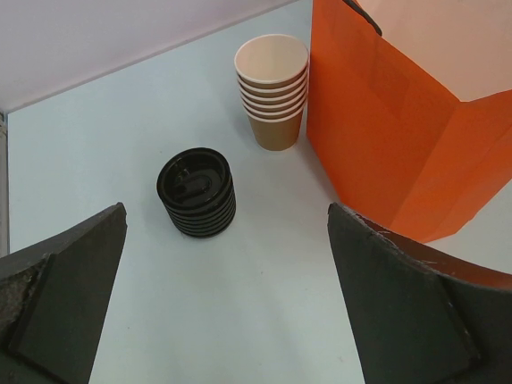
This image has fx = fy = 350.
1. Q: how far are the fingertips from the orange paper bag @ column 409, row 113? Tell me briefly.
I'd put it at 172 mm.
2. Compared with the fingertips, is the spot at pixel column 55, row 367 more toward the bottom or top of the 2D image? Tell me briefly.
The spot at pixel column 55, row 367 is nearer the bottom of the 2D image than the fingertips.
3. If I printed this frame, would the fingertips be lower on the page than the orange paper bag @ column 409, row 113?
Yes.
